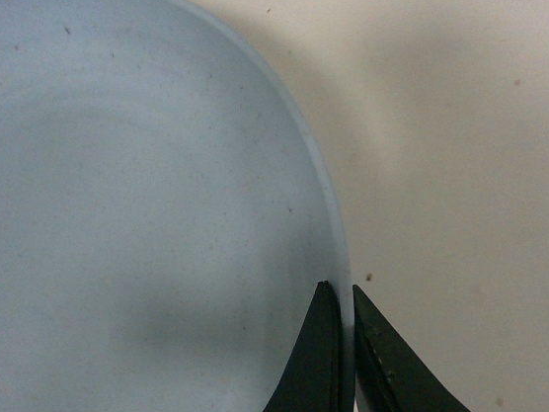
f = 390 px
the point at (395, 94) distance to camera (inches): 5.9
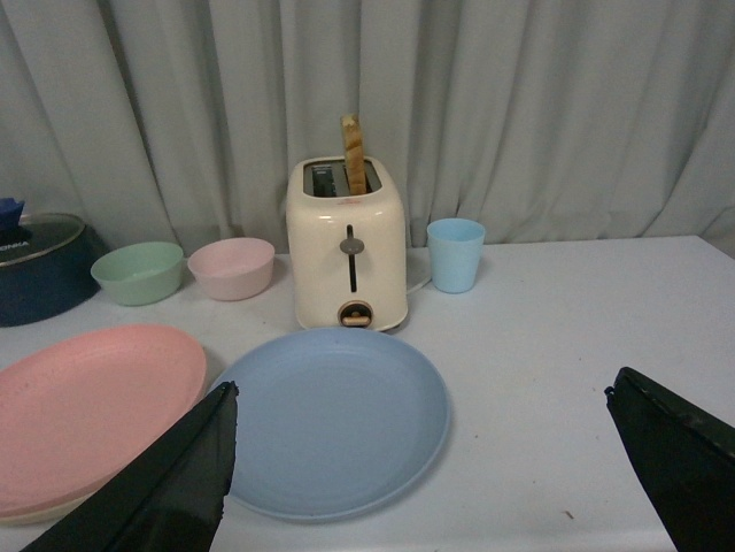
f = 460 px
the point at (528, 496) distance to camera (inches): 14.1
